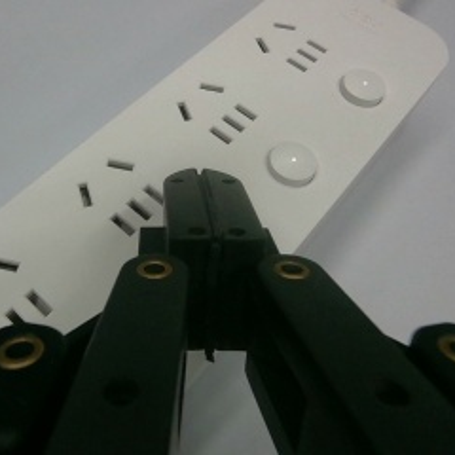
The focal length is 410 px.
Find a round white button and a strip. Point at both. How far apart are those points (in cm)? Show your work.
Round white button: at (294, 160), depth ≈ 12.3 cm
Strip: at (158, 135), depth ≈ 12.8 cm
Gap across the image ≈ 4.2 cm
Depth gap = 12.8 - 12.3 = 0.5 cm
Total distance = sqrt(gap across the image^2 + depth gap^2) = sqrt(4.2^2 + 0.5^2) = 4.2 cm
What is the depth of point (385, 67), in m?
0.145
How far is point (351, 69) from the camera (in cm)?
14.4
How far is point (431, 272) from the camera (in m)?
0.143
